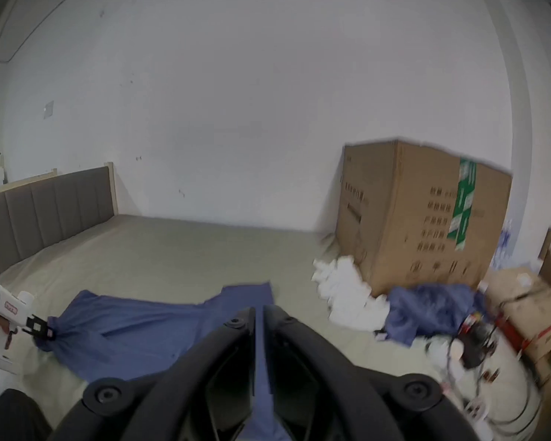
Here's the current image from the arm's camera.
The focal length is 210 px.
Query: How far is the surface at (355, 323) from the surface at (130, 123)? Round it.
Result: Estimated: 160 centimetres.
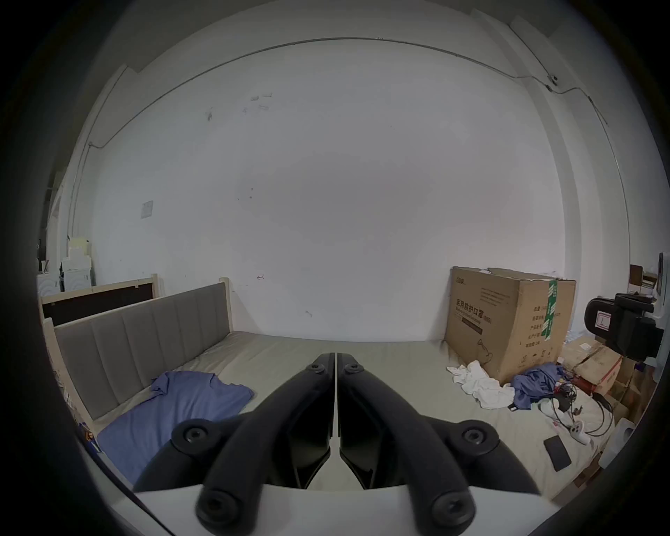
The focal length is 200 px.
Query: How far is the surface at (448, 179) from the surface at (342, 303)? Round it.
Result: Estimated: 109 centimetres.
